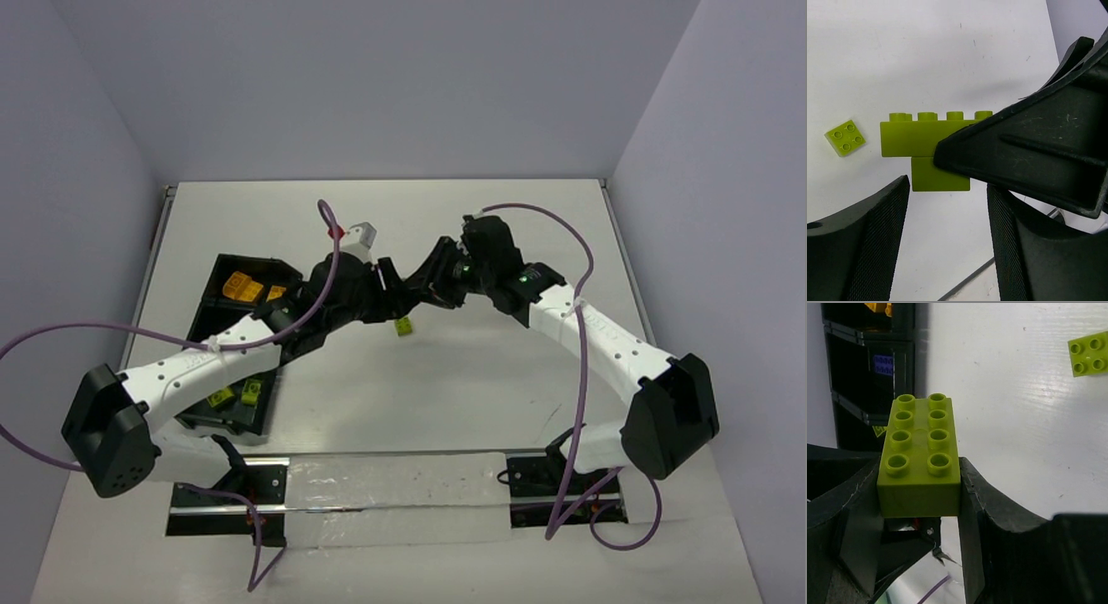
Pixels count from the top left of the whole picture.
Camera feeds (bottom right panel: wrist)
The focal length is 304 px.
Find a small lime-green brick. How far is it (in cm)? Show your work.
Position in the image: (1096, 353)
Edge pixels: (1092, 335), (1098, 374)
Size in pixels = sqrt((1098 - 1092)^2 + (374 - 335)^2) = 39 px
Real size ≈ 3.1 cm
Depth = focal length * real size / size in pixels = 304 * 3.1 / 39 = 24.2 cm
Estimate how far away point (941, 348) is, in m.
0.407
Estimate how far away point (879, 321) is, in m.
0.509
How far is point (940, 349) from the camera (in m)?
0.409
